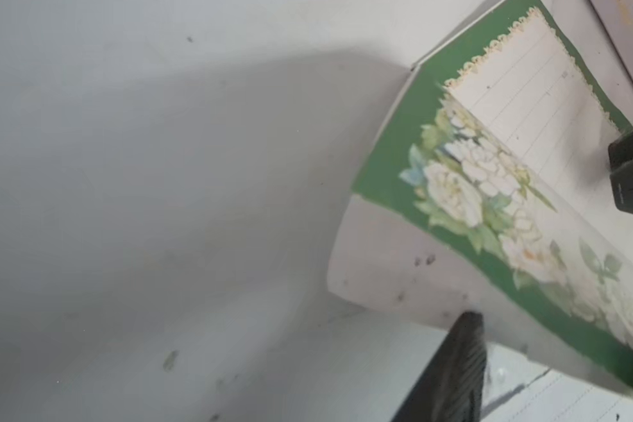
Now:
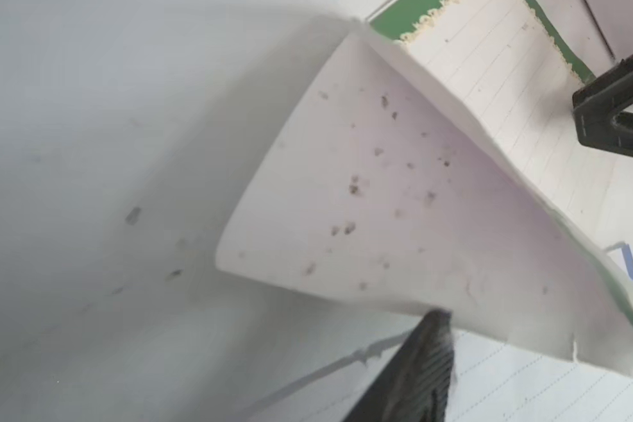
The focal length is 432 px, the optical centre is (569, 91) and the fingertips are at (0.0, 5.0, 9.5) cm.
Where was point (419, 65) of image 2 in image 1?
[466, 110]
